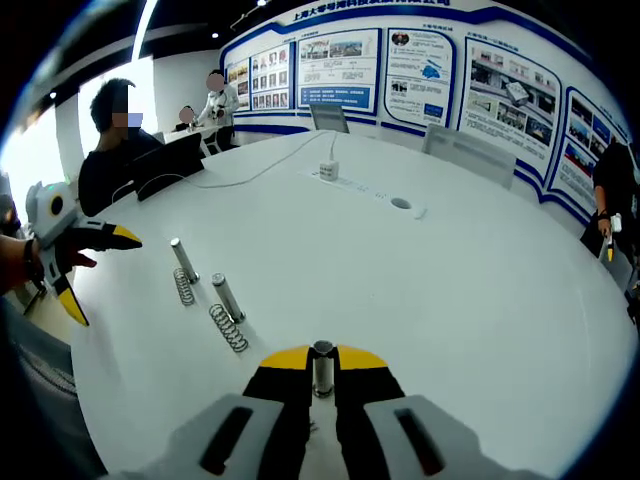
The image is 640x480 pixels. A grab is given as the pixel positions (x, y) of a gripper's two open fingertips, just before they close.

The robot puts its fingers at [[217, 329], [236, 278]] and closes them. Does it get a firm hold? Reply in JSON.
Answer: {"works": true}

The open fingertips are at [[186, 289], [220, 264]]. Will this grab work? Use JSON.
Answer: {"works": false, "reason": "misses"}

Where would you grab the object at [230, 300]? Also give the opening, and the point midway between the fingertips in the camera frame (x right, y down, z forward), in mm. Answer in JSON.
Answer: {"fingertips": [[207, 293], [246, 319]], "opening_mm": 51, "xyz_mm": [-85, 50, 163]}

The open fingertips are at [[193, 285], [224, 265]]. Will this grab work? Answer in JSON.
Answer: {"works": false, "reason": "misses"}

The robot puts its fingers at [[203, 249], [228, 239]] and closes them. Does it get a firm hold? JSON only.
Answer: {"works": false, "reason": "misses"}

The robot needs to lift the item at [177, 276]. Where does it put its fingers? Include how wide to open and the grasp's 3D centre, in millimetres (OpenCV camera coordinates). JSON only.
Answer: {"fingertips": [[173, 270], [198, 258]], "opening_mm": 34, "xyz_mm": [-153, 19, 198]}

